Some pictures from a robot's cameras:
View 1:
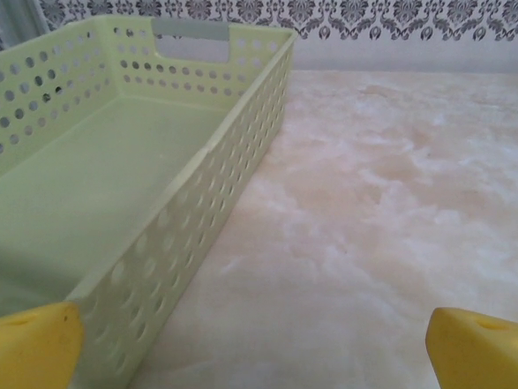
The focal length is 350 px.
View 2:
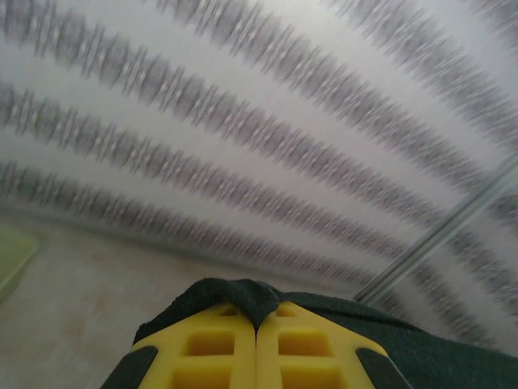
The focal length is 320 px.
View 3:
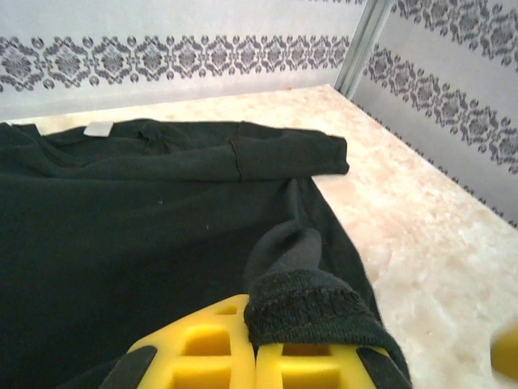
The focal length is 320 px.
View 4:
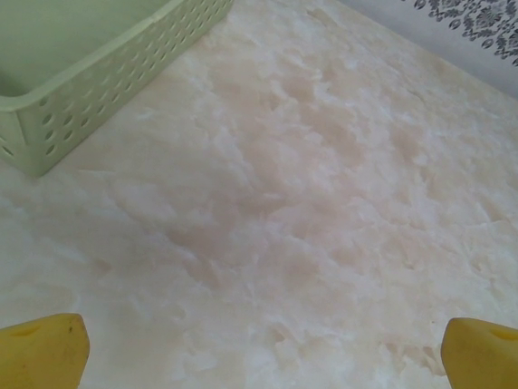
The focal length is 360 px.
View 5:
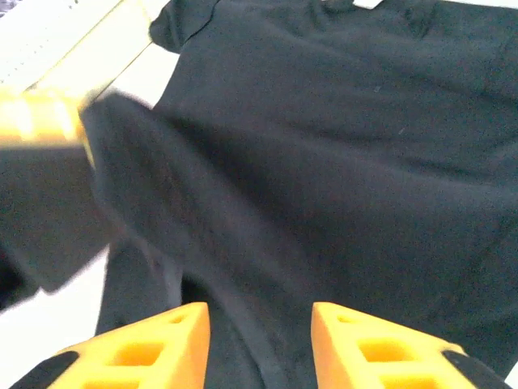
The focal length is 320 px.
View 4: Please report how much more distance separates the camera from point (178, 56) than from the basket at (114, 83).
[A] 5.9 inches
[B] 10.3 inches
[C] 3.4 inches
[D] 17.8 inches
[C] 3.4 inches
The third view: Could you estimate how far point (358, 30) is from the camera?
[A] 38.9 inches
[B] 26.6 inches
[B] 26.6 inches
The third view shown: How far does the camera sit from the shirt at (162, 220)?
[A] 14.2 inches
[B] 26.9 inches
[A] 14.2 inches
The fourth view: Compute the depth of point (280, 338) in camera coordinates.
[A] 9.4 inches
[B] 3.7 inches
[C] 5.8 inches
[A] 9.4 inches
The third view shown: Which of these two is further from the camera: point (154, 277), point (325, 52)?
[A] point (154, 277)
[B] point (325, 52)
[B] point (325, 52)
